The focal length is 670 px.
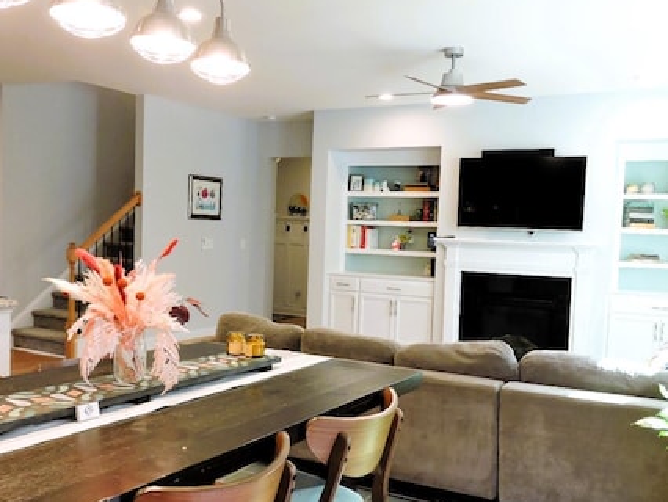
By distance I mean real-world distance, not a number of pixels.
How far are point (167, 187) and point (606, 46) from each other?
4.53m

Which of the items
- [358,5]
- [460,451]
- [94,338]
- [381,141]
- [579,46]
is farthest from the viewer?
[381,141]

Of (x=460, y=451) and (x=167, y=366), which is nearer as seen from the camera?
(x=167, y=366)

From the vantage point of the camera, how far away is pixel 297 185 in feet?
32.9

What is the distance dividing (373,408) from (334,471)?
2.30 ft

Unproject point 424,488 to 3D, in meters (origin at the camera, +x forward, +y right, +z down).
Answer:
(3.53, 0.48, 1.27)

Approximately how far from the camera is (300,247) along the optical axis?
9.93 m

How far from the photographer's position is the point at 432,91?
20.2 ft

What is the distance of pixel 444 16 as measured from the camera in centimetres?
411

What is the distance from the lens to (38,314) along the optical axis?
711 cm

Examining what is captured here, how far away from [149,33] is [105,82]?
4.61 metres

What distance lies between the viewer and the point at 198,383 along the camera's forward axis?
218cm

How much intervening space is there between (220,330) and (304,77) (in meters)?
2.83

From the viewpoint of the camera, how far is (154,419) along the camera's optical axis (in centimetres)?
180

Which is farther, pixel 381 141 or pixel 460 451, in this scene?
pixel 381 141

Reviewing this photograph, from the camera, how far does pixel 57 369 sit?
2294mm

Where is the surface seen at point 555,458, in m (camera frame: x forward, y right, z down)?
(3.04, 1.02, 0.95)

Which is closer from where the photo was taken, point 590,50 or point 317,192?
point 590,50

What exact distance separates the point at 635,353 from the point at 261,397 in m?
4.95

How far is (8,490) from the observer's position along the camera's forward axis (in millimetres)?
1277

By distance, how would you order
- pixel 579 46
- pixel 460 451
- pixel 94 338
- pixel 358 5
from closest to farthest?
1. pixel 94 338
2. pixel 460 451
3. pixel 358 5
4. pixel 579 46

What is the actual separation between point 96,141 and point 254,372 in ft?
20.4

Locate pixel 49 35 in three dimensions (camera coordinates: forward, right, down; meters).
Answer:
(4.74, -1.99, -1.51)
